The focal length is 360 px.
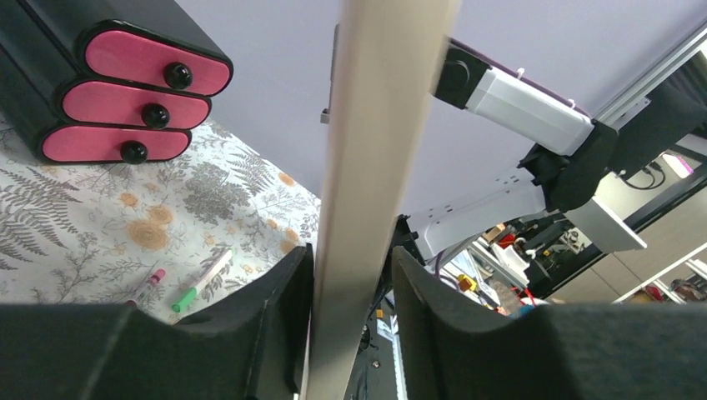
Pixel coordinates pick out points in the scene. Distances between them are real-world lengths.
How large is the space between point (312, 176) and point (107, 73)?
532mm

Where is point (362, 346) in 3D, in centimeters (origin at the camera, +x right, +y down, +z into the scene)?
(1.0, 20.4, 51.1)

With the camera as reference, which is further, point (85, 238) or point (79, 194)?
point (79, 194)

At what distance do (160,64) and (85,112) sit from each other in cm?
9.1

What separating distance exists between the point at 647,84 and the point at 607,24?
169 millimetres

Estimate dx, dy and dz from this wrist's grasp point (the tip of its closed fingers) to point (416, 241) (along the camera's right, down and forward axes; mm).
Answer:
(93, 37, 385)

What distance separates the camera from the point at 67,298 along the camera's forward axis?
1.001 ft

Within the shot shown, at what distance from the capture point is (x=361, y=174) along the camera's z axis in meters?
0.079

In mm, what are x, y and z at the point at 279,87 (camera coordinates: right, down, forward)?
(-163, -251, 770)

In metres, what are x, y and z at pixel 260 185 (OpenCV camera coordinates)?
(-0.176, -0.034, 0.667)

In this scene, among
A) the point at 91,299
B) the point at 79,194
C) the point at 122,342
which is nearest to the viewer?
the point at 122,342

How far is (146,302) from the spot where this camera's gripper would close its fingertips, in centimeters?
29.8

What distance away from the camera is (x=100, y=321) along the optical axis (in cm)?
3.3

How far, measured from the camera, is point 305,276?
0.121m

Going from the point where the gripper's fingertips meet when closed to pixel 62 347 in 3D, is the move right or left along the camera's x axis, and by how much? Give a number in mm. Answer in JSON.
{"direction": "left", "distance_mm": 24}

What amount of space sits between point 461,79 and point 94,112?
0.396 meters

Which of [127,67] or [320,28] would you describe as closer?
[127,67]

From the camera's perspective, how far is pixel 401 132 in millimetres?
74

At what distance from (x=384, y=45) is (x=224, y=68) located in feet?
1.500

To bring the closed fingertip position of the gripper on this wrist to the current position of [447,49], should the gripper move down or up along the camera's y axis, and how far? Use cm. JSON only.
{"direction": "up", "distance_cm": 18.2}

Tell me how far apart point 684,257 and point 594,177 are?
4.393 m

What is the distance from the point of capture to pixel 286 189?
724 mm

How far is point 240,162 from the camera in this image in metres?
0.673

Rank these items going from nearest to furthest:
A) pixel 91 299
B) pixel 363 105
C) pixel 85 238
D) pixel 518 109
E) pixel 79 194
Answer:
pixel 363 105, pixel 91 299, pixel 85 238, pixel 79 194, pixel 518 109

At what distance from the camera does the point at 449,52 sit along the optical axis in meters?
0.379

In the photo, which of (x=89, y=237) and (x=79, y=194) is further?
(x=79, y=194)

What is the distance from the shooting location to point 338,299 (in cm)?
10.5
